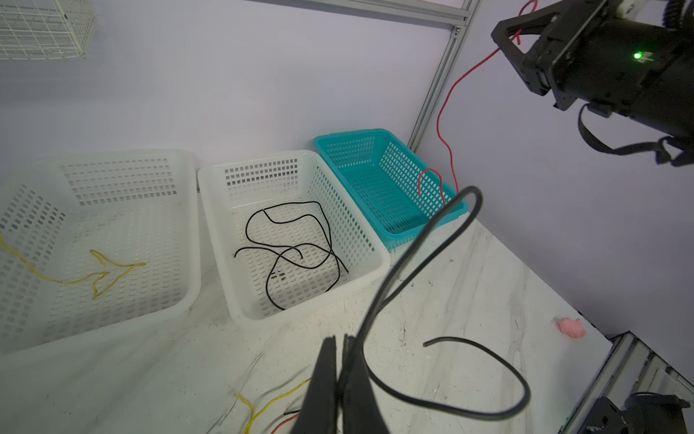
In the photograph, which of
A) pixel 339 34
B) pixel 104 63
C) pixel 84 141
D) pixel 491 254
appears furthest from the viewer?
pixel 491 254

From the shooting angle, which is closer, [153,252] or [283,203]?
[153,252]

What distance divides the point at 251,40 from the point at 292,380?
56.2 centimetres

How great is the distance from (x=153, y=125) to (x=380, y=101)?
1.838ft

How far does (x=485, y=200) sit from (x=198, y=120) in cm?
79.5

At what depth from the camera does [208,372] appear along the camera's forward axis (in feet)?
1.175

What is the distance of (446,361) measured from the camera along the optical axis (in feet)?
1.419

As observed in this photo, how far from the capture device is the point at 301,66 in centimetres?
54.1

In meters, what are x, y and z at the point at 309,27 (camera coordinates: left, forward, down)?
(0.065, 0.500, -0.357)

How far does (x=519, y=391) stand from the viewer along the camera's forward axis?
42.2cm

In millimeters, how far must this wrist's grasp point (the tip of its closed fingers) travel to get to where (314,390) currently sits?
27

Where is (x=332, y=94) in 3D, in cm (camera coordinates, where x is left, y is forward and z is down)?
(2.1, 62.8, -28.6)

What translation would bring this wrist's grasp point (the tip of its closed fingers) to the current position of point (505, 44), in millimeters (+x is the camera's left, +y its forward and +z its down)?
(-181, 171, -223)

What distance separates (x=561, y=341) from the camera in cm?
50.0

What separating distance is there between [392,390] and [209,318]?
31.6 cm

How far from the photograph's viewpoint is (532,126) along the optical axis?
23.95 inches

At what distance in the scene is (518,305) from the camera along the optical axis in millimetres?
540

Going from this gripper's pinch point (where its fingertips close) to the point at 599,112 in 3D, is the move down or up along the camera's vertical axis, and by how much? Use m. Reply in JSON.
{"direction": "up", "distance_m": 0.134}

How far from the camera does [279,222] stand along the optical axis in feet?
1.826

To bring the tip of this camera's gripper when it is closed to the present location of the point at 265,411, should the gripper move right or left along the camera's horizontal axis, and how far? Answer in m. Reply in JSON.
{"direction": "left", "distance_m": 0.104}

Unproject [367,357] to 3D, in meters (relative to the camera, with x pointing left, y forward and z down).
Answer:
(-0.045, 0.413, 0.226)

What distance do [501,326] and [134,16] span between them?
822 millimetres

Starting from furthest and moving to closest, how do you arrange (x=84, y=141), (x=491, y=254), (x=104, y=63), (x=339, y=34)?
(x=491, y=254), (x=339, y=34), (x=84, y=141), (x=104, y=63)

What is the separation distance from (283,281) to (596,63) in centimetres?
47.9

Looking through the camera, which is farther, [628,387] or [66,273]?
[628,387]

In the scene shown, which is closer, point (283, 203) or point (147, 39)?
point (147, 39)

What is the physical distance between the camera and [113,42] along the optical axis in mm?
379
